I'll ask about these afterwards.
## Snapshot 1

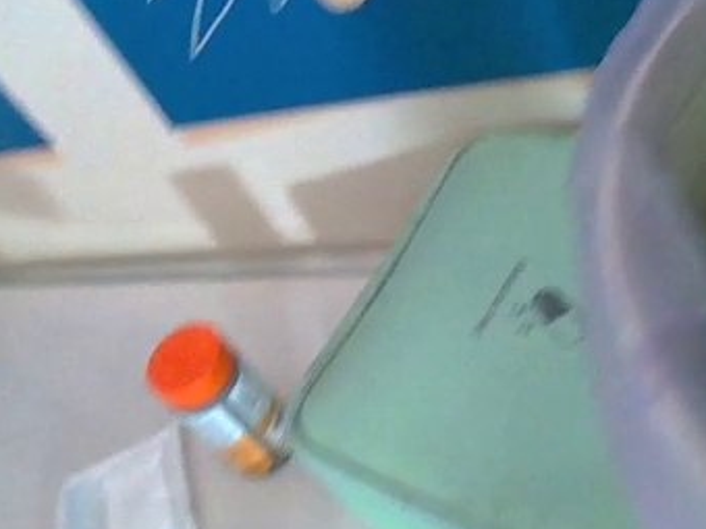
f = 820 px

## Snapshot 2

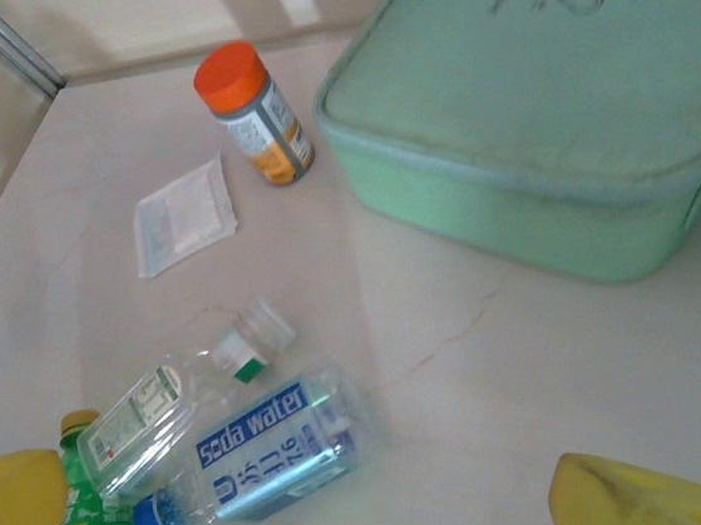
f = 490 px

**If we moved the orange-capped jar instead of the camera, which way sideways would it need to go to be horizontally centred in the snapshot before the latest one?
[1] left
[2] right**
2

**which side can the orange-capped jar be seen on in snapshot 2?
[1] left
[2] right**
1

